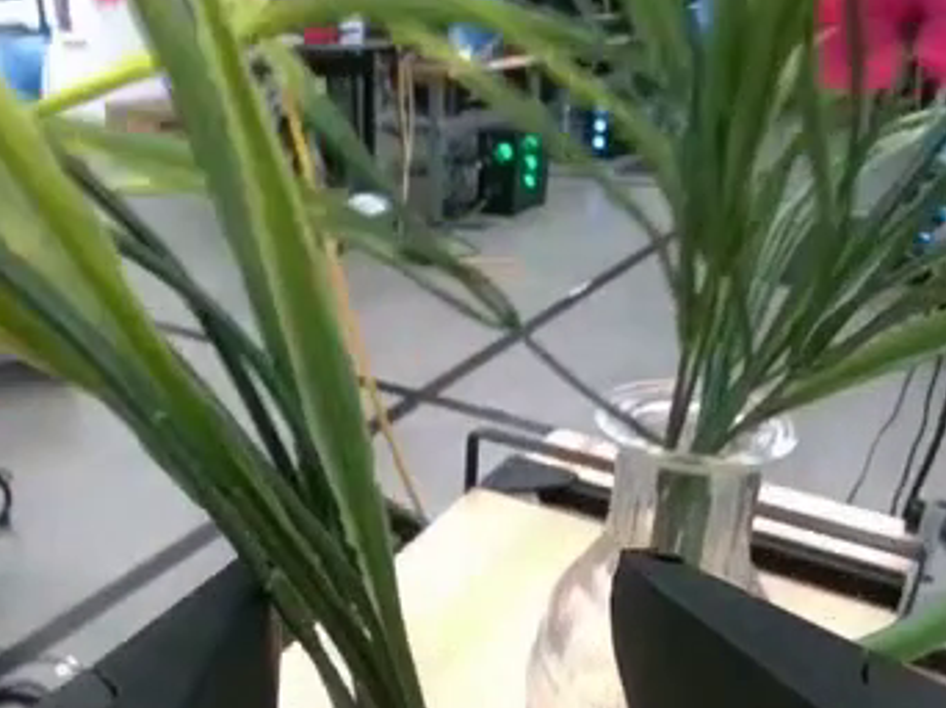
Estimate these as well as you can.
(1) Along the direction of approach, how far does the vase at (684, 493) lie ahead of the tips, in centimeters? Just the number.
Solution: 11.1
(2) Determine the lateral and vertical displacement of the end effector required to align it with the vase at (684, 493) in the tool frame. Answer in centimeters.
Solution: 7.3 right / 4.0 down
